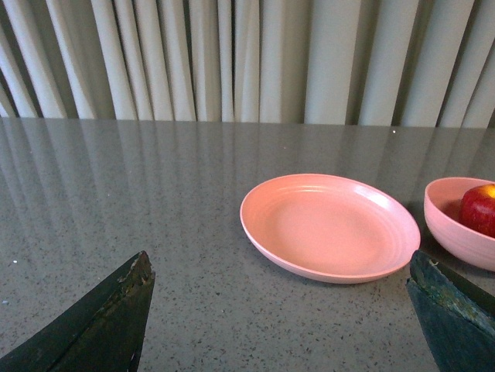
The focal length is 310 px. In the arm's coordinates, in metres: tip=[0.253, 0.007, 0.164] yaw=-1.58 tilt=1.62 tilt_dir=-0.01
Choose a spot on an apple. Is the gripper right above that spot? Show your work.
Apple: at (479, 210)
Where the gripper would land: below the picture
Gap right in the picture ~ 0.233 m
Gap up in the picture ~ 0.189 m
Picture right, in the arm's axes = (cos(yaw), sin(yaw)) = (cos(-1.58), sin(-1.58)) = (-0.009, -1.000)
Picture up, in the arm's axes = (-sin(yaw), cos(yaw)) = (1.000, -0.009)
Move = gap right * picture right + gap up * picture up = 0.233 * (-0.009, -1.000) + 0.189 * (1.000, -0.009) = (0.187, -0.235) m
Target = tip + move = (0.253, 0.007) + (0.187, -0.235) = (0.440, -0.228) m
Length of the move = sqrt(0.187**2 + (-0.235)**2) = 0.300 m
Lined up (within 0.02 m)? 0.300 >= 0.02, so no
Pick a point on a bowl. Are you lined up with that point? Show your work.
Bowl: at (452, 233)
Where the gripper would land: below the picture
Gap right in the picture ~ 0.190 m
Gap up in the picture ~ 0.158 m
Picture right, in the arm's axes = (cos(yaw), sin(yaw)) = (cos(-1.58), sin(-1.58)) = (-0.009, -1.000)
Picture up, in the arm's axes = (-sin(yaw), cos(yaw)) = (1.000, -0.009)
Move = gap right * picture right + gap up * picture up = 0.190 * (-0.009, -1.000) + 0.158 * (1.000, -0.009) = (0.156, -0.191) m
Target = tip + move = (0.253, 0.007) + (0.156, -0.191) = (0.409, -0.184) m
Length of the move = sqrt(0.156**2 + (-0.191)**2) = 0.247 m
Lined up (within 0.02 m)? 0.247 >= 0.02, so no
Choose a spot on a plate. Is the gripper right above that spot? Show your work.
Plate: at (329, 226)
Where the gripper would land: below the picture
Gap right in the picture ~ 0.093 m
Gap up in the picture ~ 0.226 m
Picture right, in the arm's axes = (cos(yaw), sin(yaw)) = (cos(-1.58), sin(-1.58)) = (-0.009, -1.000)
Picture up, in the arm's axes = (-sin(yaw), cos(yaw)) = (1.000, -0.009)
Move = gap right * picture right + gap up * picture up = 0.093 * (-0.009, -1.000) + 0.226 * (1.000, -0.009) = (0.225, -0.095) m
Target = tip + move = (0.253, 0.007) + (0.225, -0.095) = (0.478, -0.088) m
Length of the move = sqrt(0.225**2 + (-0.095)**2) = 0.244 m
Lined up (within 0.02 m)? 0.244 >= 0.02, so no
